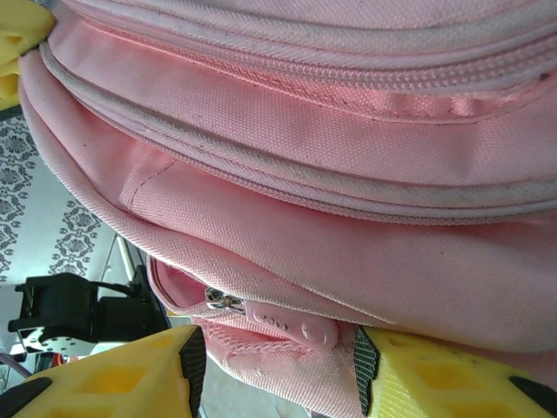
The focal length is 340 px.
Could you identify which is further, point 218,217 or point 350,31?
point 218,217

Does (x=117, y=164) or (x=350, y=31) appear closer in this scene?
(x=350, y=31)

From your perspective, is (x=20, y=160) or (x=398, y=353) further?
(x=20, y=160)

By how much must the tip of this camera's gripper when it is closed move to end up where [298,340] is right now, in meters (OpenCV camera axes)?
(0.005, 0.000, 0.001)

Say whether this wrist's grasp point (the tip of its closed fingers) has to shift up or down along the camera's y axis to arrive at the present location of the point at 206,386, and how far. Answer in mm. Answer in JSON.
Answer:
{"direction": "down", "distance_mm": 137}

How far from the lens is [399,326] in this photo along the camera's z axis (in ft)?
0.263

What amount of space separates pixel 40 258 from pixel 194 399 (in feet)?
2.458

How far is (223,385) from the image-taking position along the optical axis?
1.035ft

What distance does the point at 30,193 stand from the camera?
0.625 m

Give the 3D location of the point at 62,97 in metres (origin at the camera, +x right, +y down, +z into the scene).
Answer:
(-0.081, -0.043, 0.126)

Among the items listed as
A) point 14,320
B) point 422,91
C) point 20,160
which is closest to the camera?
point 422,91

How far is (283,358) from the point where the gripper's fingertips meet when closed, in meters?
0.012

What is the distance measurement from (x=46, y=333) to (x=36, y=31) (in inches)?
13.72

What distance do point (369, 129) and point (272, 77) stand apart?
1.08 inches

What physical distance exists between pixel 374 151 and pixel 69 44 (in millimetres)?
124

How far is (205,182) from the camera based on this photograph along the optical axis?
0.322 feet

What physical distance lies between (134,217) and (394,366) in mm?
83

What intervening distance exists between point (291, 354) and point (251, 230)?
41 mm

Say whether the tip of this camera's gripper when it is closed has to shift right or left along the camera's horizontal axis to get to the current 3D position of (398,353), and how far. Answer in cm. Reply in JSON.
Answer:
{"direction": "right", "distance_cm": 2.5}

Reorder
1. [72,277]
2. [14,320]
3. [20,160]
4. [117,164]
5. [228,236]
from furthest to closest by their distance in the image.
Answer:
[20,160] → [72,277] → [14,320] → [117,164] → [228,236]

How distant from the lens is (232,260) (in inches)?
3.62

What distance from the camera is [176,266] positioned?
0.325 ft

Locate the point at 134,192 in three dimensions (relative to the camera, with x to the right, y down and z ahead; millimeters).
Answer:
(-44, -6, 105)

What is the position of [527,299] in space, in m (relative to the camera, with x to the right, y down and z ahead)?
(0.052, 0.018, 0.070)

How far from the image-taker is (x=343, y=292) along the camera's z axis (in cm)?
8.1

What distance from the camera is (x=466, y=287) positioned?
2.95 inches

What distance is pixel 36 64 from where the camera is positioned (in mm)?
138
